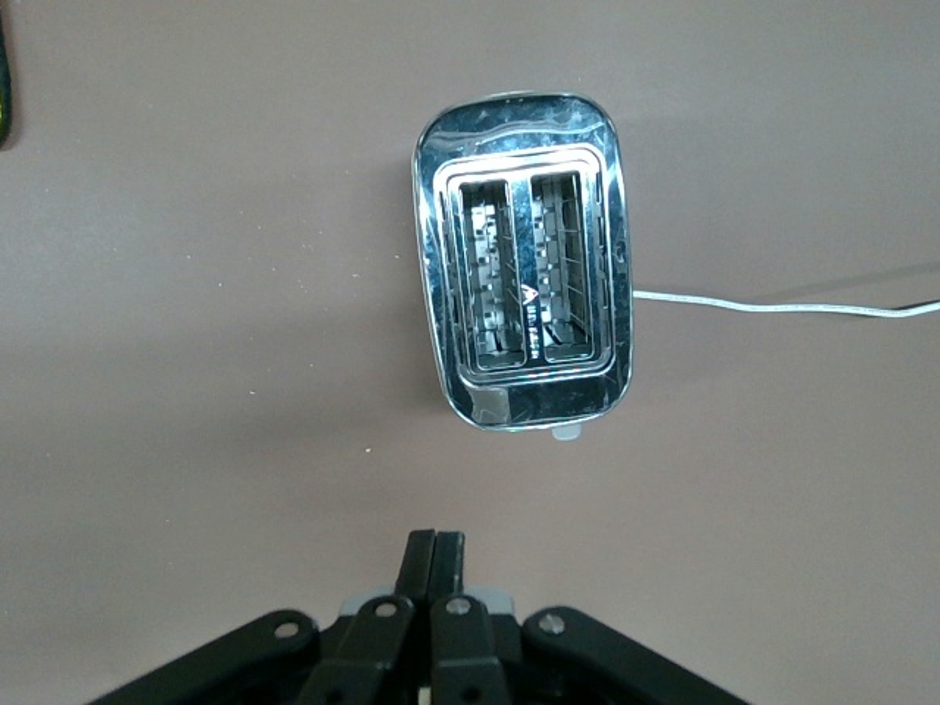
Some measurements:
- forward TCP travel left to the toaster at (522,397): 0.28 metres
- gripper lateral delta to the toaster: right: 0.05 metres
